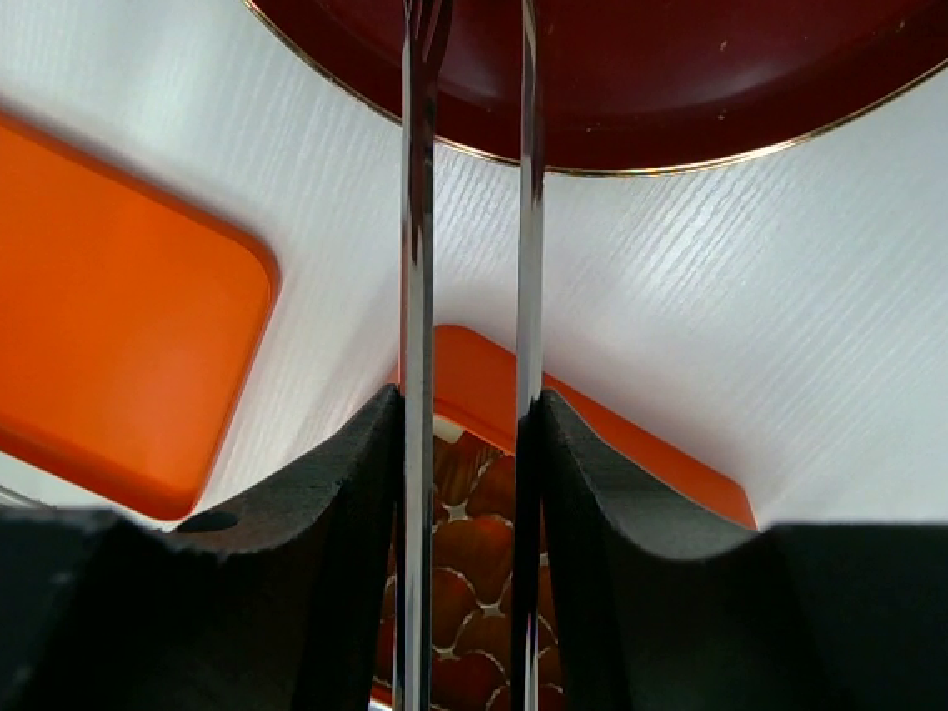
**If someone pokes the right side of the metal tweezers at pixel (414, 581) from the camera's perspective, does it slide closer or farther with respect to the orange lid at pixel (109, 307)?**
closer

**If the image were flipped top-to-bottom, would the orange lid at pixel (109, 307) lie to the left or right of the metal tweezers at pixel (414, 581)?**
left

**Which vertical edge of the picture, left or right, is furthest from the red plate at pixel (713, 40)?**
left

